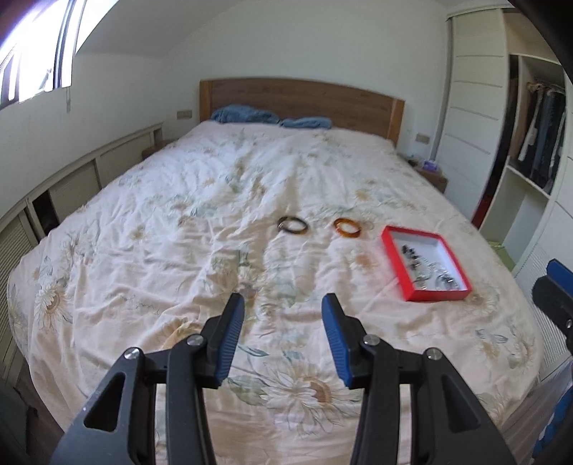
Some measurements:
Query: How far back from the lens is the surface at (180, 348)?
Result: 0.07 m
Query: Tell me the distance from the camera to the surface at (214, 77).
Result: 1.51 m
Query: In this picture, how far from the camera is the surface at (100, 283)?
Result: 0.33 m
Query: How far away from the viewer does the surface at (411, 76) sit?
Result: 1.36 m
Query: Depth to the surface at (230, 73), please.
Result: 1.49 m
Query: Depth estimate for the surface at (294, 146), please.
Result: 1.17 m
Query: Report the depth value at the surface at (361, 137).
Result: 1.43 m
Query: Compute the norm of the vector from the surface at (100, 283) to the surface at (214, 77).
Result: 1.98 m
